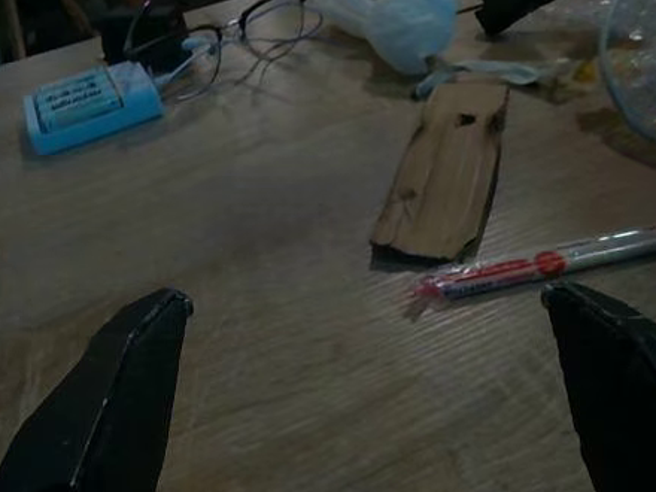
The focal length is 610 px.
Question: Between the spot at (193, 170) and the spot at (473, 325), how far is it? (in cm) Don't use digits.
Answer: Nineteen centimetres.

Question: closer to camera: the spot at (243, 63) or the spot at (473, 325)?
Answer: The spot at (473, 325).

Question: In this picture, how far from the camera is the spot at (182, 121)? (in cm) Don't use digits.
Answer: Thirty-nine centimetres.

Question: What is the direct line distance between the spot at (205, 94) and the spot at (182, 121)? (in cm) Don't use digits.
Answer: Three centimetres.

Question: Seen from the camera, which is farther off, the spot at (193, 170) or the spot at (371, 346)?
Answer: The spot at (193, 170).

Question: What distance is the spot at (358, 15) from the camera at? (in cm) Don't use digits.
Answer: Forty-two centimetres.

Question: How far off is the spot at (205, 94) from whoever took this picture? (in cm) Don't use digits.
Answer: Forty-one centimetres.

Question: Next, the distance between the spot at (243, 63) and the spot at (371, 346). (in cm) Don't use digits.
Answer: Twenty-eight centimetres.

